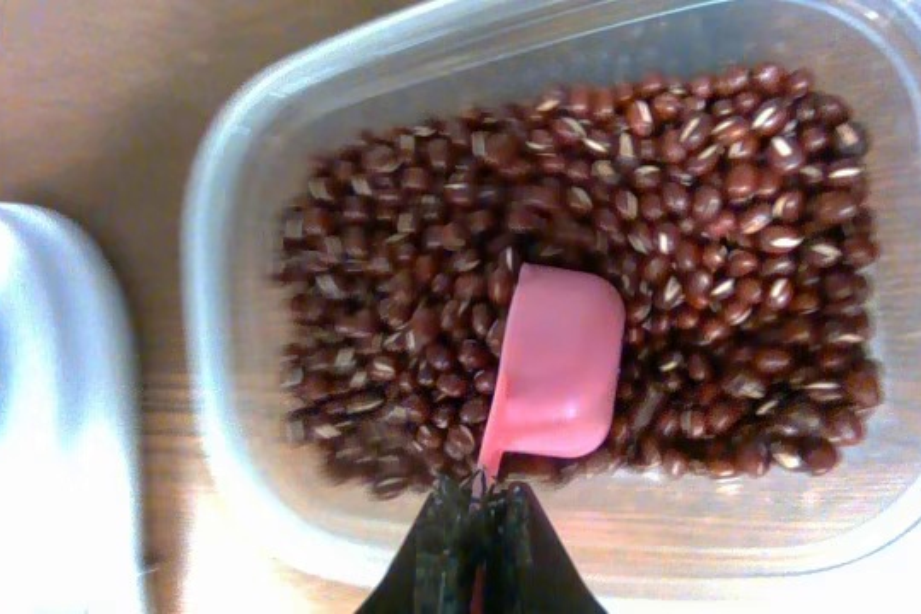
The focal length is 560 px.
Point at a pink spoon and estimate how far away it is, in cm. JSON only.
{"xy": [553, 401], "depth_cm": 11.2}
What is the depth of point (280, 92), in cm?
12.4
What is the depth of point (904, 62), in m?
0.085
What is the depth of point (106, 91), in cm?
26.3
